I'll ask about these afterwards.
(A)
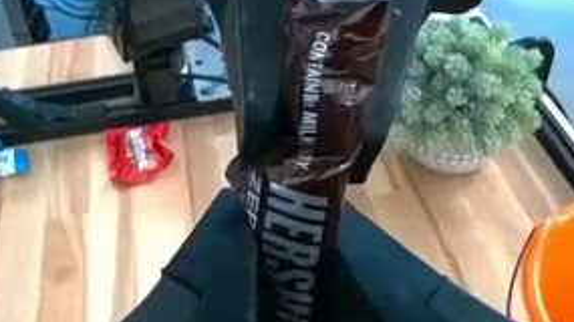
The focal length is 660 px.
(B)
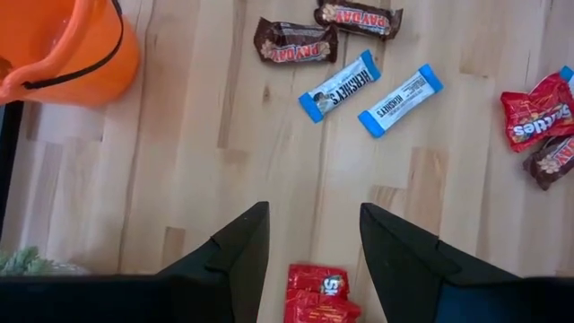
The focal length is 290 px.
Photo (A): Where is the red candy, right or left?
left

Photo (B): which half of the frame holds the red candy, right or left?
right

